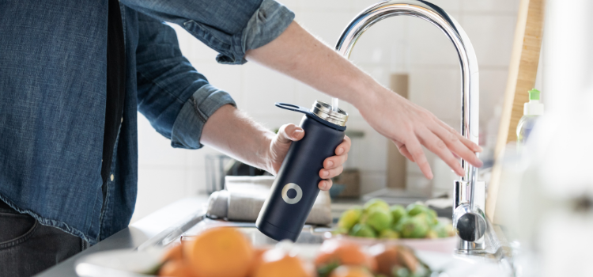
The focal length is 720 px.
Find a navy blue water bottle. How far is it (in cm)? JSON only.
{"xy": [301, 171], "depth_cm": 112.8}
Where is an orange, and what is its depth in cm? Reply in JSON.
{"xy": [343, 254], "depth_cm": 86.3}
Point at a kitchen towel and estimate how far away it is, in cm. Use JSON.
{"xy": [254, 198], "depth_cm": 160.3}
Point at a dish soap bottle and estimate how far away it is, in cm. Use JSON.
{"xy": [529, 116], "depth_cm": 139.1}
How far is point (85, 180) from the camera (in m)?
1.231
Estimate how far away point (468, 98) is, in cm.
118.5
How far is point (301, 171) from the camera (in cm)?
112.8
